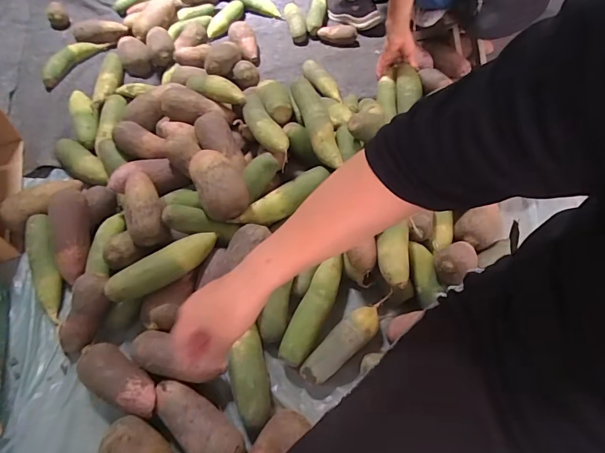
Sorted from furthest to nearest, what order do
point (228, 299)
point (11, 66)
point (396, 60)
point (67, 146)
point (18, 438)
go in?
point (11, 66), point (396, 60), point (67, 146), point (18, 438), point (228, 299)

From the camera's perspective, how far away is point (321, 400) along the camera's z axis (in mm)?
649

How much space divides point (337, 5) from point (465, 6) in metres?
0.460

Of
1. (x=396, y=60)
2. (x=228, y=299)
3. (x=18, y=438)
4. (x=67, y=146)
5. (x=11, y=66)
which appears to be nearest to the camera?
(x=228, y=299)

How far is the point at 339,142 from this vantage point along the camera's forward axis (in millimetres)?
813

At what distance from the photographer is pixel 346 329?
659 mm

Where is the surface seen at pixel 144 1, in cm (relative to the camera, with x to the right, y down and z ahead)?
(-53.2, -76.1, 132.8)

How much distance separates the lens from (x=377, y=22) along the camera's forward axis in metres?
1.258

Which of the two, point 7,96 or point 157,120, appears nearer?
point 157,120

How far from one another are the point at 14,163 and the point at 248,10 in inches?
34.28

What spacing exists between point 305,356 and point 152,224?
0.350 metres

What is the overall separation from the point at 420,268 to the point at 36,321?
0.715 metres

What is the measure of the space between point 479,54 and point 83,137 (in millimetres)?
1136

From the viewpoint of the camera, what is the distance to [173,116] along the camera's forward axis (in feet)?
2.918

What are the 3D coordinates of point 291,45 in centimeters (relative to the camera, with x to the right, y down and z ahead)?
(-3.5, -56.5, 122.9)

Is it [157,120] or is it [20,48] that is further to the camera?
[20,48]

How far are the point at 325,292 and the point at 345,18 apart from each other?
3.167 ft

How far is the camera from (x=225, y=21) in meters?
1.270

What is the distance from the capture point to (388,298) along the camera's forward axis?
720 mm

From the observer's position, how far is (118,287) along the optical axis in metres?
0.652

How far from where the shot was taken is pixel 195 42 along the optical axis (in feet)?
3.765

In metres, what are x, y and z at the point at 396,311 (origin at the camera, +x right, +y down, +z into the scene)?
(0.176, 0.159, 0.731)

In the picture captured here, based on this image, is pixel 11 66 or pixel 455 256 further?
pixel 11 66
